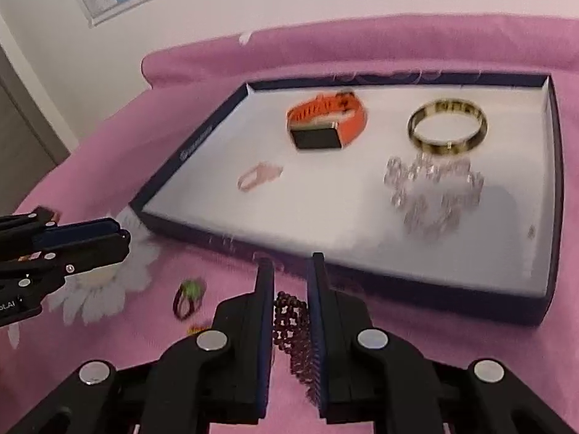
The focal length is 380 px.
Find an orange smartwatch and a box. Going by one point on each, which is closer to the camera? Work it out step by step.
Orange smartwatch: pixel (332, 122), depth: about 28.4 cm
Box: pixel (328, 203), depth: about 25.5 cm
Comparison: 25.5 < 28.4
Closer to the camera: box
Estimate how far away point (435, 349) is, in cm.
15.5
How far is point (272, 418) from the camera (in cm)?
15.7
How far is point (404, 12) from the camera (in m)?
0.358
